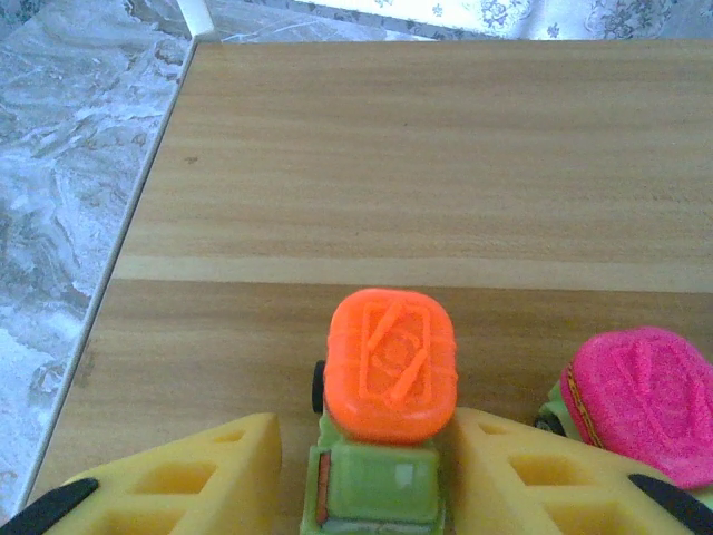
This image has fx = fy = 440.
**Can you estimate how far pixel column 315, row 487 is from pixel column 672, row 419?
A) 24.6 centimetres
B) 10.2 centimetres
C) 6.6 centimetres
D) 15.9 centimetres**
C

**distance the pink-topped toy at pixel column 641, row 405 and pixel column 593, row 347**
1.3 centimetres

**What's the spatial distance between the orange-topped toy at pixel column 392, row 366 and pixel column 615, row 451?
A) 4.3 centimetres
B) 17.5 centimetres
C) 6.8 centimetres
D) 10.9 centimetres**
A

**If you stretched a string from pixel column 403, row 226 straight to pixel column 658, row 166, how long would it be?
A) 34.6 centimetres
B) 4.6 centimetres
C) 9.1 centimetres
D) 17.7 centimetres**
C

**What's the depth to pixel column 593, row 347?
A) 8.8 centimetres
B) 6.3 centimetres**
A

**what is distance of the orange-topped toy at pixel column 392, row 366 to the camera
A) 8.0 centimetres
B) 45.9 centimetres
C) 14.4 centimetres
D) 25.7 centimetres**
A

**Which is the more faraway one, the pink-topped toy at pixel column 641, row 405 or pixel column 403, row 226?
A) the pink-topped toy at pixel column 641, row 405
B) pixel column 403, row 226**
B

